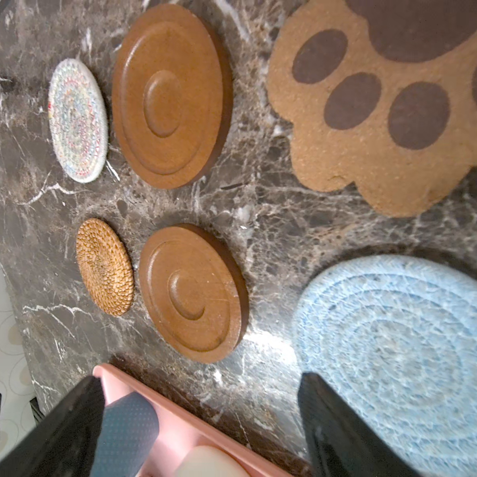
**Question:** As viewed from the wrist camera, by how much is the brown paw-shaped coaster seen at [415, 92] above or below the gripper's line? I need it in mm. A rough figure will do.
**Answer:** 88 up

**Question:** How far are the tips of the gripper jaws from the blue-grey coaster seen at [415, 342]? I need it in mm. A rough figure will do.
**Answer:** 110

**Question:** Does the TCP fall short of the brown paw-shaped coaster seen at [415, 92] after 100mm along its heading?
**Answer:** No

